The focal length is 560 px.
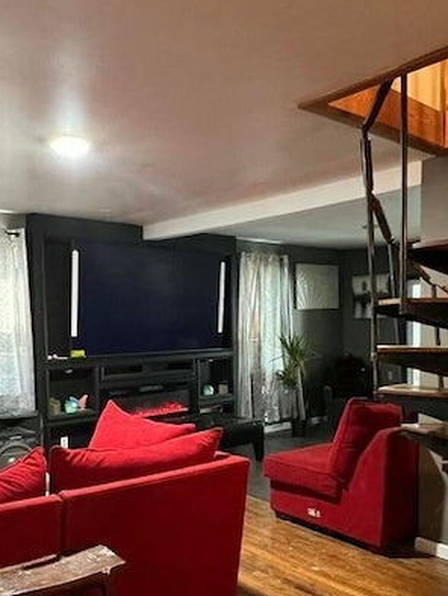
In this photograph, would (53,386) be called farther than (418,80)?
Yes

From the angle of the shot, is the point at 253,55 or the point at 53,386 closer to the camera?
the point at 253,55

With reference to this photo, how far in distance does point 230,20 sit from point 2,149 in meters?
1.63

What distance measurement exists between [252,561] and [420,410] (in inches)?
50.7

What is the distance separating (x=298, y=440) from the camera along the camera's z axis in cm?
633

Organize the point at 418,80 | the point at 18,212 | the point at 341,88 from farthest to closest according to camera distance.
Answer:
the point at 18,212 → the point at 418,80 → the point at 341,88

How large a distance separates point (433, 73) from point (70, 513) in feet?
9.13

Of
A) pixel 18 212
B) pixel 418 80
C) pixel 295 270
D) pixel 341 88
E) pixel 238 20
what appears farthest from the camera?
pixel 295 270

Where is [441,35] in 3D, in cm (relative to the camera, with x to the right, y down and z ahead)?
(71, -87, 205)

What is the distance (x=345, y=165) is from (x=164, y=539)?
247 cm

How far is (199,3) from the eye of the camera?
174 centimetres

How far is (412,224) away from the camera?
5.84m

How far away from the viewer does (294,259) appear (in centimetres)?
706

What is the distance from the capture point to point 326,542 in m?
3.40

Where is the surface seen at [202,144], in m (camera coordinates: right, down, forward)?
(-0.13, -0.80, 3.07)

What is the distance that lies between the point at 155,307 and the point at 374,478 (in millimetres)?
2835

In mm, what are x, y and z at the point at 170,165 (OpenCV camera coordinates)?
(-342, -780, 3437)

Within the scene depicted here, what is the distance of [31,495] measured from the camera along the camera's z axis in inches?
74.8

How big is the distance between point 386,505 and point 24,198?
3.27 meters

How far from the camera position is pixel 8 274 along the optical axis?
460 cm

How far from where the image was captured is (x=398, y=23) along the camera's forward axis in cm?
195

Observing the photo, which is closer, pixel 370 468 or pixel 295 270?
pixel 370 468

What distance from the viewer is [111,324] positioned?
16.7ft
